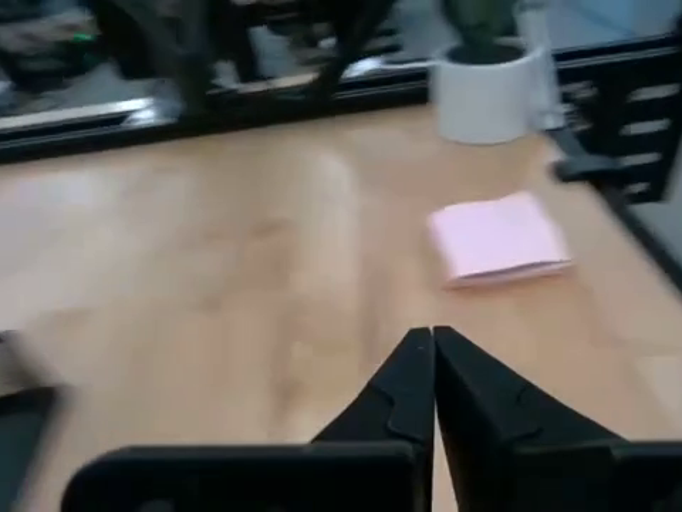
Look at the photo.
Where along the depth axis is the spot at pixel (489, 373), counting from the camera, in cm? 7.7
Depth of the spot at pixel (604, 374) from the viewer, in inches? 8.5
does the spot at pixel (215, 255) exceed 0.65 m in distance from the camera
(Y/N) N
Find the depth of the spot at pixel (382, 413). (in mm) 65
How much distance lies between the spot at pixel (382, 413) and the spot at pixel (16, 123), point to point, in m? 0.766
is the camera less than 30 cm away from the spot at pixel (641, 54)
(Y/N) N
